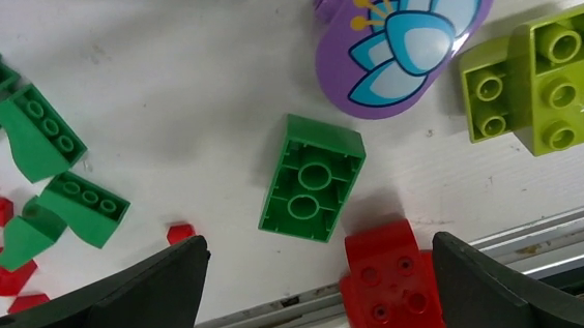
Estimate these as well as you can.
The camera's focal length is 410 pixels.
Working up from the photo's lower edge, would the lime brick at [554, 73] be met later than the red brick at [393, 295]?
yes
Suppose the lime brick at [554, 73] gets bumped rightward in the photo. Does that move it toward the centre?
no
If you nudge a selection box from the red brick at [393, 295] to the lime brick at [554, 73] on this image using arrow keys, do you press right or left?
right
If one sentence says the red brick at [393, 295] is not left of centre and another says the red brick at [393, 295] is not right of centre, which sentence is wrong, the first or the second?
the second
